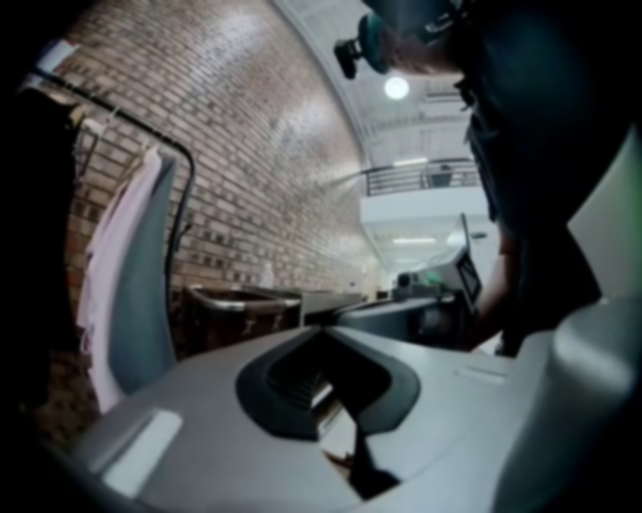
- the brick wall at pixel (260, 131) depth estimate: 882 millimetres
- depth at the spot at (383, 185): 3266 millimetres
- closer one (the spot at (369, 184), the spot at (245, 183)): the spot at (245, 183)
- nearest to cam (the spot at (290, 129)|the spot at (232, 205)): the spot at (232, 205)
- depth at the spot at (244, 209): 828 millimetres
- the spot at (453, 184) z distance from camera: 2455 millimetres
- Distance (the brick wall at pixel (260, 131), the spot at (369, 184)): 3079 millimetres
